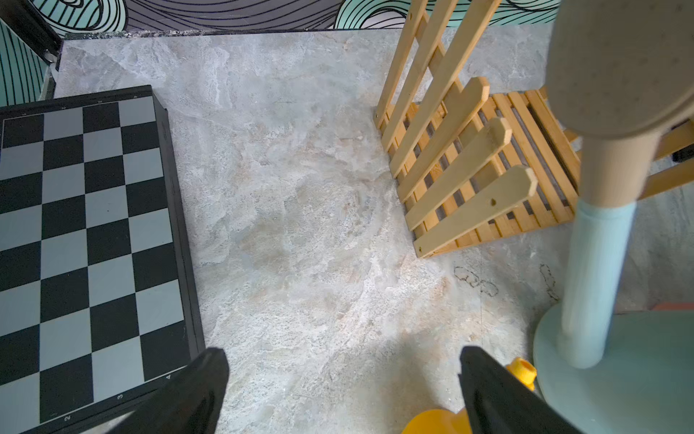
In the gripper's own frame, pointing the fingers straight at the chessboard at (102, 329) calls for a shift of 20.5 cm left and 8.2 cm down.
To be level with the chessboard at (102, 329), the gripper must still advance 8.4 cm.
